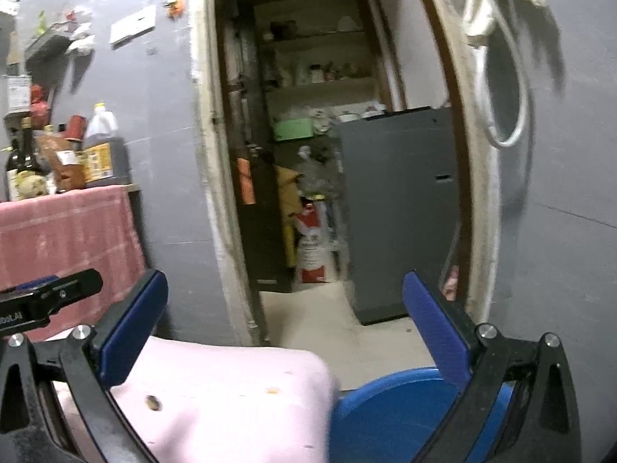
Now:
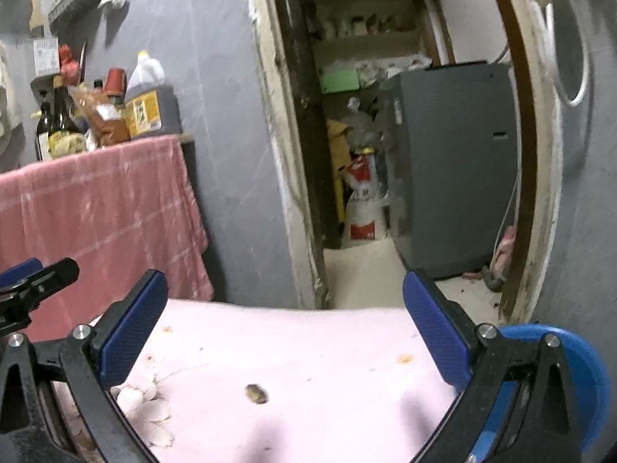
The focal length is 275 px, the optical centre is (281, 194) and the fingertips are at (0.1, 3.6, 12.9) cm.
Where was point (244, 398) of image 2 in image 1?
[145, 405]
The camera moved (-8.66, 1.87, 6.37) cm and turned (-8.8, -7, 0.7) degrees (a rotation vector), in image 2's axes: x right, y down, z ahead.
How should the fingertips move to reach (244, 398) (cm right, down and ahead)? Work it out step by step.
Same point in image 1: (145, 405)
Lens distortion: too large to triangulate
Depth by eye ≈ 19.5 cm
Right of the camera ≈ -3.3 cm
Down from the camera ≈ 18.3 cm
Offset = (right, down, depth) − fingertips = (-3.3, 18.3, 19.5) − (0.1, 3.6, 12.9) = (-3.4, 14.7, 6.6) cm
Between the fingers? no
